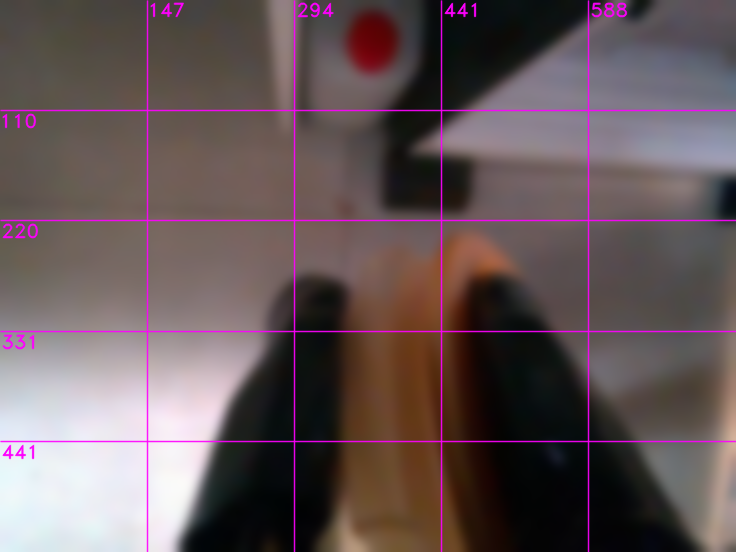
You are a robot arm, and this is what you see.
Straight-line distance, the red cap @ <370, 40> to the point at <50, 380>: 21.4 inches.
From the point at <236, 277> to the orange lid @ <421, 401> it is 21.6 inches.
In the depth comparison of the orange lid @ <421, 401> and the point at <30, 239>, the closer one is the orange lid @ <421, 401>.
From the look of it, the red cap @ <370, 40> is 15.4 inches from the camera.
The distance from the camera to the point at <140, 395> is 23.3 inches.
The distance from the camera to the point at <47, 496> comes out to 23.4 inches.
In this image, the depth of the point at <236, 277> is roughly 23.2 inches.
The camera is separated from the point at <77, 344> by 22.6 inches.
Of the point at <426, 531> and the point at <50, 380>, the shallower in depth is the point at <426, 531>.
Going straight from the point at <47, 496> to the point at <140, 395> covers 6.9 inches.
